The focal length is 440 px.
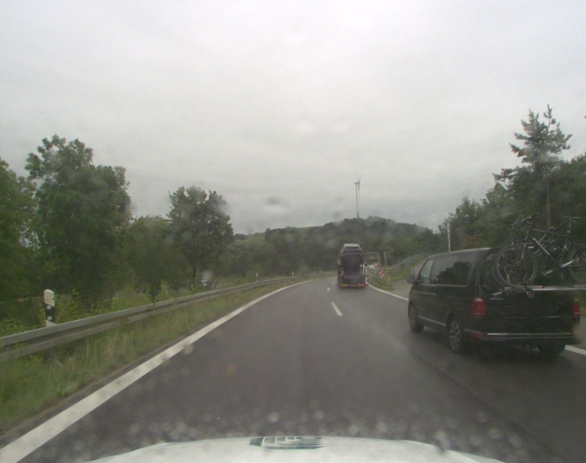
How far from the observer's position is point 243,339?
966cm

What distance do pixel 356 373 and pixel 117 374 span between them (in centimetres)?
359

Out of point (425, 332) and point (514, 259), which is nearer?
point (514, 259)

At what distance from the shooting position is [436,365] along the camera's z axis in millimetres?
6839

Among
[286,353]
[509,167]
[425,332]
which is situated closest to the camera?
[286,353]

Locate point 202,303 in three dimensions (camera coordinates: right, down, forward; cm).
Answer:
(-302, 237, 1442)

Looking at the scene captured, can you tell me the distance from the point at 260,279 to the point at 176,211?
31.0 ft

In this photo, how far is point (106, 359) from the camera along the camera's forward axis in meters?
7.06

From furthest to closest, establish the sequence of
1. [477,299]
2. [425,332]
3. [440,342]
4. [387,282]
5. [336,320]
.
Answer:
[387,282] → [336,320] → [425,332] → [440,342] → [477,299]

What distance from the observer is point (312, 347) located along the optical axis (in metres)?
8.69

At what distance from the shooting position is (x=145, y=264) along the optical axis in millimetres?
64910

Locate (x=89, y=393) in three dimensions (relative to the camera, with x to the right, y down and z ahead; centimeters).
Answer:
(-251, 198, 524)

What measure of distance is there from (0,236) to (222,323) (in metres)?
9.84

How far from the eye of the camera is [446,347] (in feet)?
27.9

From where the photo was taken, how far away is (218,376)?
6188 mm

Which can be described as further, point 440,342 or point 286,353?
point 440,342

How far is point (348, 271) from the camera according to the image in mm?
35651

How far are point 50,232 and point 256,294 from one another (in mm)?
13473

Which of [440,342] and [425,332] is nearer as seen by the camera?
[440,342]

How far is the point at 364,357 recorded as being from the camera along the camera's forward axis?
24.9 ft

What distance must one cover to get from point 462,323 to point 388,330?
3.31m

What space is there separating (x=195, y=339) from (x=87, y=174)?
21.3m

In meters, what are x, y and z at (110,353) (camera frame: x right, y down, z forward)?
(-3.00, 1.98, 7.05)
